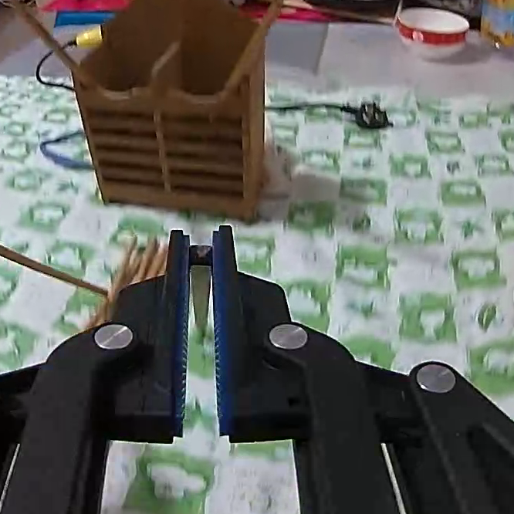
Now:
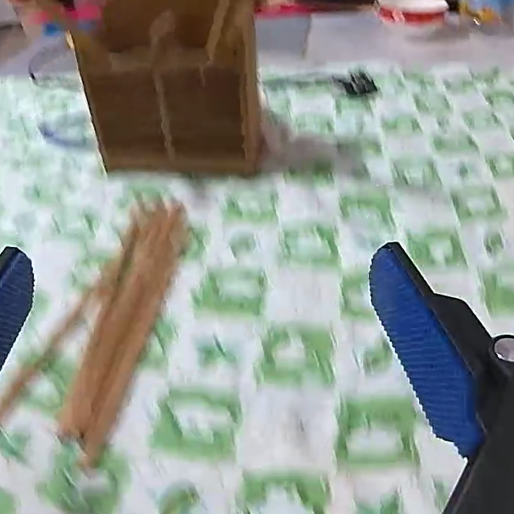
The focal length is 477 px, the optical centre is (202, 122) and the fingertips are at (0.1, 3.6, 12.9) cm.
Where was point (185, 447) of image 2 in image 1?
[157, 505]
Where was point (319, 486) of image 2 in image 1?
out of view
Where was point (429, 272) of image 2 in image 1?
[416, 346]
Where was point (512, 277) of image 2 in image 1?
[500, 356]
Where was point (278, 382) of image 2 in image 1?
[251, 452]
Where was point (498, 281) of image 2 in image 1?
[485, 359]
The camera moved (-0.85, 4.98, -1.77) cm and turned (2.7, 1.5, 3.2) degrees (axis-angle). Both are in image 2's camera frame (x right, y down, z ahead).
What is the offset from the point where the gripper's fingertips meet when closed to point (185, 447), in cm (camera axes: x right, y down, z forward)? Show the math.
In image 1: (157, 505)
Lens distortion: too large to triangulate
Estimated depth ~ 19.4 cm
Right of the camera ~ -0.9 cm
Down from the camera ~ 16.0 cm
Offset = (right, down, depth) - fingertips = (-0.9, 16.0, 19.4) - (0.1, 3.6, 12.9) = (-1.0, 12.4, 6.5) cm
Is that point where the fingertips would close? no
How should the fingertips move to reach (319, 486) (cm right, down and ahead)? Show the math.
In image 1: out of view, so can't triangulate
Estimated depth ~ 16.4 cm
Right of the camera ~ 5.3 cm
Down from the camera ~ 16.5 cm
Offset = (right, down, depth) - fingertips = (5.3, 16.5, 16.4) - (0.1, 3.6, 12.9) = (5.2, 12.9, 3.5) cm
Is that point where the fingertips would close? no
